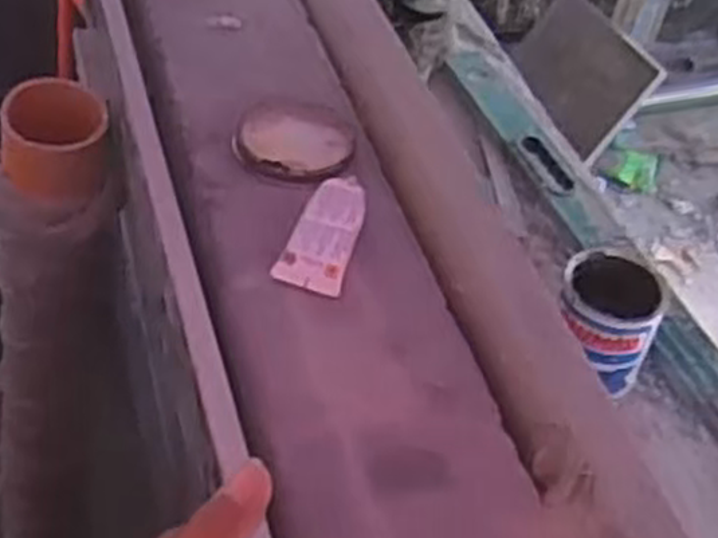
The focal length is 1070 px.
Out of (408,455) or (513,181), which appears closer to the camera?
(408,455)

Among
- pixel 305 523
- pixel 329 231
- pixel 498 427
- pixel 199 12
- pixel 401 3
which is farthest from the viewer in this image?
pixel 401 3

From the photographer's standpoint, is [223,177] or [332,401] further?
[223,177]

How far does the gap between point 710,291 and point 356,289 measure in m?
1.839

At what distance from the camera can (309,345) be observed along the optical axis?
650mm

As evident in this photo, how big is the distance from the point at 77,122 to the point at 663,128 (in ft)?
7.404

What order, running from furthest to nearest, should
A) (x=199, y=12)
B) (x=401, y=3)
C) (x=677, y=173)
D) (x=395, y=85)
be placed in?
(x=677, y=173) > (x=401, y=3) > (x=199, y=12) > (x=395, y=85)

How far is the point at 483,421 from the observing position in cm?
62.9

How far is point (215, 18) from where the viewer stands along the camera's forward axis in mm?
888

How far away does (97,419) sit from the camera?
4.048 ft

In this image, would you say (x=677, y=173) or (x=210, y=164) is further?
(x=677, y=173)

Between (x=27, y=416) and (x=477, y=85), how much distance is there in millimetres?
742

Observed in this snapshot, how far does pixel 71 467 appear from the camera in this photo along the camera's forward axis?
1.239 metres

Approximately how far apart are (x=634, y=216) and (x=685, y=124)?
1.531 ft

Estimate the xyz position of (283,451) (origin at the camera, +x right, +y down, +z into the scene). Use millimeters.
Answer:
(-41, 100, 587)

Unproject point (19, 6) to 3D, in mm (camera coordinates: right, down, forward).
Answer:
(-474, -368, 1460)

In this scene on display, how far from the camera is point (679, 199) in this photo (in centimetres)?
252.7

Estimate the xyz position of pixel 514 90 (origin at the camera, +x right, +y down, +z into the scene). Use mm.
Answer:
(207, -239, 1447)

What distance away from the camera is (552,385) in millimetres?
607

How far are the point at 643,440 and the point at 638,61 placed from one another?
42.85 inches

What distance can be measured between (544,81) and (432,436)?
1.613 m

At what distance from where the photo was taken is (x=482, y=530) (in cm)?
58.3

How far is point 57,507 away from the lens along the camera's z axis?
1249 mm
